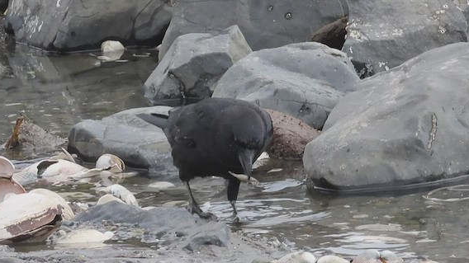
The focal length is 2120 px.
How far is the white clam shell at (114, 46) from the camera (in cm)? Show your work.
Opposite edges: (100, 49), (124, 47)
True span: about 29.9 cm
Span in pixels = sqrt((124 - 100)^2 + (49 - 47)^2) = 24 px
Distance from the camera = focal length * true span / span in pixels = 2120 * 29.9 / 24 = 2641.2 cm
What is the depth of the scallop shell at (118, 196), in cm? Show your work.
Opposite edges: (97, 203), (139, 205)
True span: about 28.5 cm
Span in pixels = sqrt((139 - 97)^2 + (205 - 203)^2) = 42 px
Distance from the camera = focal length * true span / span in pixels = 2120 * 28.5 / 42 = 1438.6 cm
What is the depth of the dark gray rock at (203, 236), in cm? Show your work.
Opposite edges: (184, 241), (229, 235)
True span: about 23.9 cm
Span in pixels = sqrt((229 - 184)^2 + (241 - 235)^2) = 45 px
Distance from the camera = focal length * true span / span in pixels = 2120 * 23.9 / 45 = 1126.0 cm
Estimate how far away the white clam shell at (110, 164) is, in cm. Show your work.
Opposite edges: (96, 160), (125, 168)
True span: about 22.1 cm
Span in pixels = sqrt((125 - 96)^2 + (168 - 160)^2) = 30 px
Distance from the camera = focal length * true span / span in pixels = 2120 * 22.1 / 30 = 1561.7 cm
